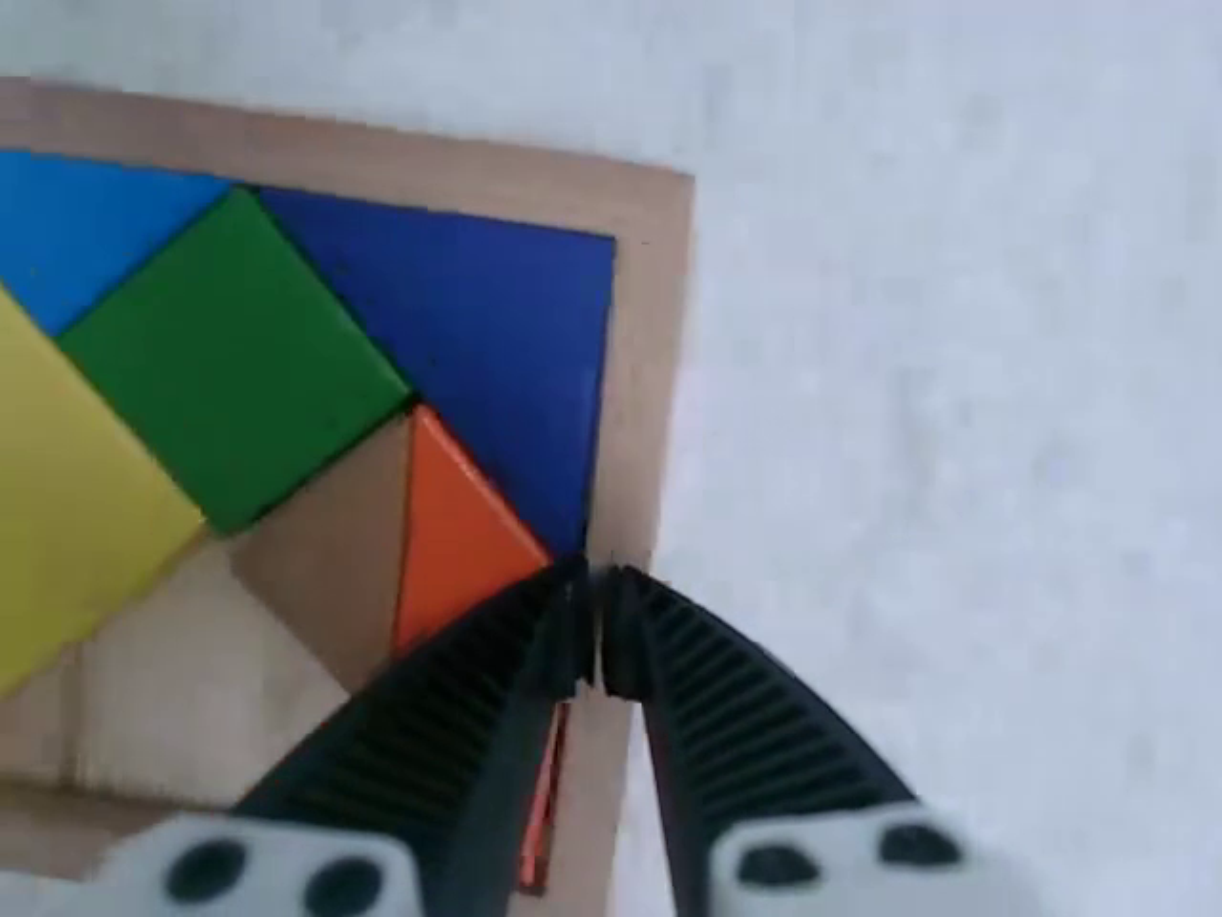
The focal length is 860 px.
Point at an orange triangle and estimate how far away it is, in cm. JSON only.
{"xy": [468, 545], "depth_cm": 12.0}
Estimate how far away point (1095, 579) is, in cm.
13.2
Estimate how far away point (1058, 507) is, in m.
0.13
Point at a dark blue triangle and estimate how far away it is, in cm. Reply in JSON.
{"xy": [485, 310], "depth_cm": 11.6}
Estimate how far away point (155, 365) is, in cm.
11.8
